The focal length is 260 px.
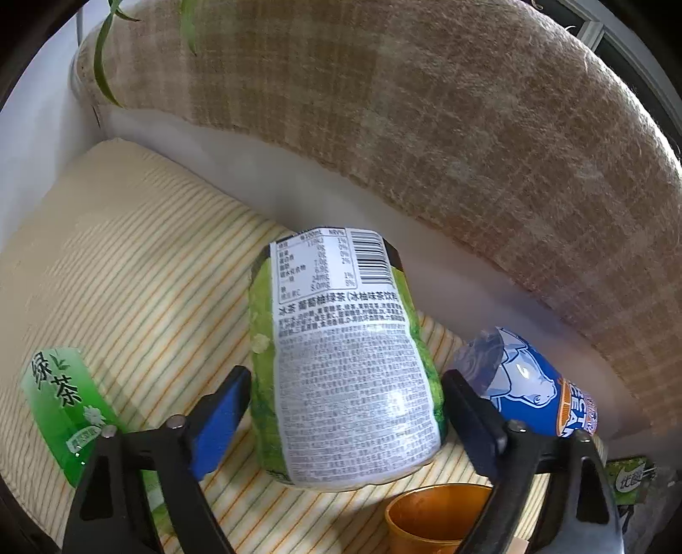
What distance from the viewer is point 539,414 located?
10.7 cm

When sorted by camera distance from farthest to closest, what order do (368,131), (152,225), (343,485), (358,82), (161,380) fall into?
1. (152,225)
2. (161,380)
3. (368,131)
4. (358,82)
5. (343,485)

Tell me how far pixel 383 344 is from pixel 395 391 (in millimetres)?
16

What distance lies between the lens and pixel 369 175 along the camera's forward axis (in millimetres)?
130

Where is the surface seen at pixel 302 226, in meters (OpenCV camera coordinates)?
(-0.031, -0.052, 0.193)

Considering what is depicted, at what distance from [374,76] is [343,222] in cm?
10.2

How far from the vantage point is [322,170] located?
14.5 centimetres

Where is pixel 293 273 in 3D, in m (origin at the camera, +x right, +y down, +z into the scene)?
(-0.019, -0.008, 0.096)

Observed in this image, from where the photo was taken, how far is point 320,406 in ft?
0.246

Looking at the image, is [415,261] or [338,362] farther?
[415,261]

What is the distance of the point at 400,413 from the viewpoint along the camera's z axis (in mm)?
76

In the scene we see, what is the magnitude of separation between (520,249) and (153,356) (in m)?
0.226

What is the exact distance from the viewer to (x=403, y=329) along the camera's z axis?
93mm

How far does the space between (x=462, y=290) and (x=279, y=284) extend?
124 mm

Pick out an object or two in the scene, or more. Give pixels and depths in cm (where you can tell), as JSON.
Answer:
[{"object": "translucent green cup", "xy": [64, 405]}, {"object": "orange cup", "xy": [431, 516]}, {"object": "striped cloth", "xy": [128, 273], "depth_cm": 15.0}, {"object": "plaid backrest", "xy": [426, 128], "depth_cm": 9.3}, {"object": "white printed label", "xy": [345, 362], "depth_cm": 8.0}]

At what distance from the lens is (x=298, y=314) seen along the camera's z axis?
89 mm

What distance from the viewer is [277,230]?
0.190m

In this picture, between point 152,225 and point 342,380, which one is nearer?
point 342,380
